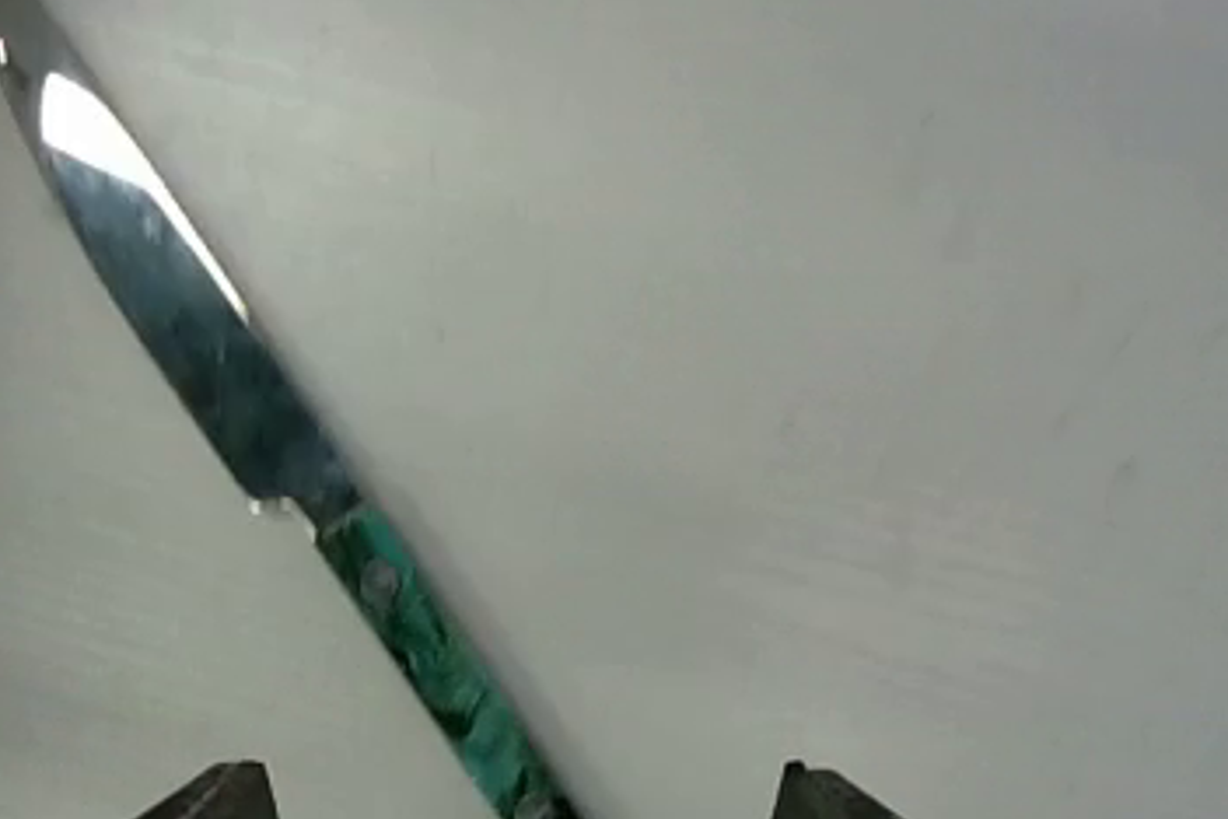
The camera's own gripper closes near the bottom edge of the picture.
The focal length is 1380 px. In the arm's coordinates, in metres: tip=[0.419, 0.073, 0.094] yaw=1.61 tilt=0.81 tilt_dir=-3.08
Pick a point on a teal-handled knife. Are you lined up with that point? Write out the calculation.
Teal-handled knife: pixel (460, 698)
Going straight down, the gripper lands at: (534, 700)
Gap right in the picture ≈ -0.012 m
Gap up in the picture ≈ 0.000 m
Picture right, in the arm's axes = (cos(yaw), sin(yaw)) = (cos(1.61), sin(1.61)) = (-0.039, 0.999)
Picture up, in the arm's axes = (-sin(yaw), cos(yaw)) = (-0.999, -0.039)
Move = gap right × picture right + gap up × picture up = -0.012 × (-0.039, 0.999) + 0.000 × (-0.999, -0.039) = (0.000, -0.012) m
Goal = tip + move = (0.419, 0.073) + (0.000, -0.012) = (0.419, 0.061) m
Length of the move = √(0.000² + (-0.012)²) = 0.012 m
Lined up (within 0.02 m)? 0.012 < 0.02, so yes
